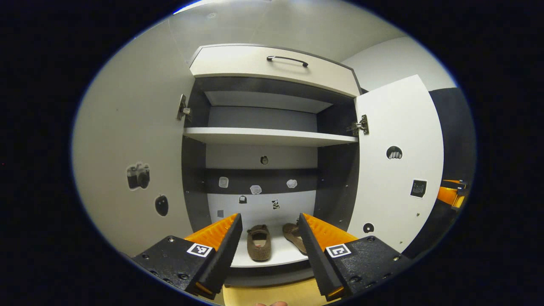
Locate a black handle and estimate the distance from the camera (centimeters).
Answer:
(287,58), 26.6 centimeters

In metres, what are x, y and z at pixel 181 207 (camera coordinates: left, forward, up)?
(0.182, 0.210, -0.120)

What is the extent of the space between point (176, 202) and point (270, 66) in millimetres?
395

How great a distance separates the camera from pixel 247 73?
0.255 m

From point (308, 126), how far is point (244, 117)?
0.278 m

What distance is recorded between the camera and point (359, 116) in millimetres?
311

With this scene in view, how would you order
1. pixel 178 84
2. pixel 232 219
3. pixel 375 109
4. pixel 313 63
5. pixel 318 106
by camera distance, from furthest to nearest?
pixel 318 106 > pixel 313 63 > pixel 375 109 > pixel 178 84 > pixel 232 219

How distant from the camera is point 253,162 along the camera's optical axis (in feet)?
1.740

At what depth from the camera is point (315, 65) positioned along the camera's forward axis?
0.296 metres

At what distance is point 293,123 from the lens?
1.819 feet

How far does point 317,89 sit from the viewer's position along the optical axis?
0.311 m

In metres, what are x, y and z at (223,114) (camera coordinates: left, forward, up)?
(0.194, 0.497, 0.186)

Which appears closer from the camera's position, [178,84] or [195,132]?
[178,84]

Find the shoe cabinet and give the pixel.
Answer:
[272,138]

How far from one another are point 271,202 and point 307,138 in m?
0.367

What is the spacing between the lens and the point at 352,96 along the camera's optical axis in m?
0.325

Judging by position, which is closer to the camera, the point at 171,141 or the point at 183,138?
the point at 171,141

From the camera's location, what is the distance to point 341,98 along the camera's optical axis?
13.52 inches

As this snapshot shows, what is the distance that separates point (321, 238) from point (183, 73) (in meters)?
0.345
